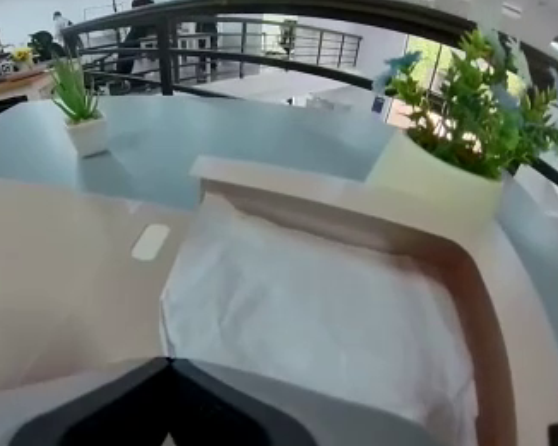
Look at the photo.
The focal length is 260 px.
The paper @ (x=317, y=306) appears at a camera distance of 18 cm.
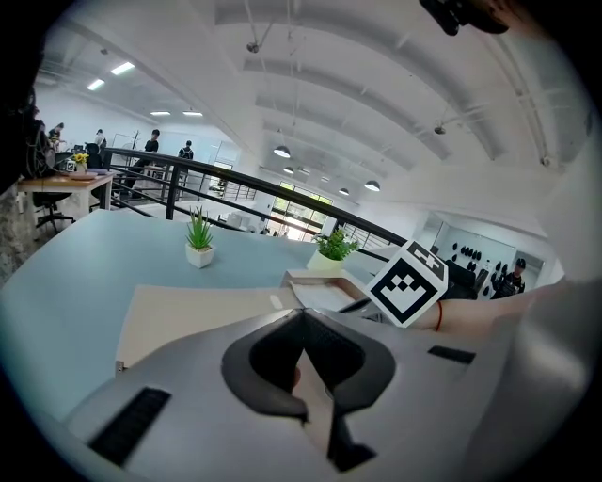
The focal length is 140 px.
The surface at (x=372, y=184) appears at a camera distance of 389 cm.
